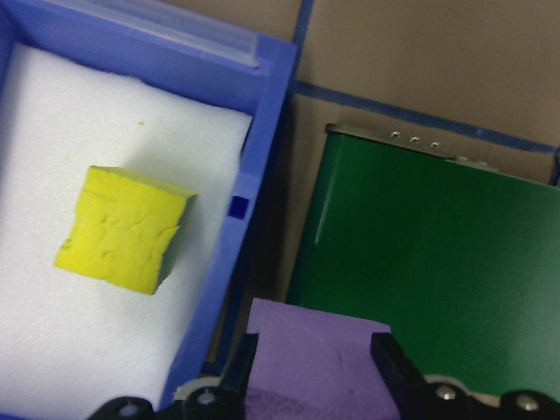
(1) From where this photo was taken, how far away is pixel [306, 73]?
Solution: 319 mm
(2) How far from pixel [495, 79] is pixel [306, 73]?
Solution: 154 mm
(3) For the log: distance between pixel [288, 255] and pixel [356, 270]?
Solution: 80 mm
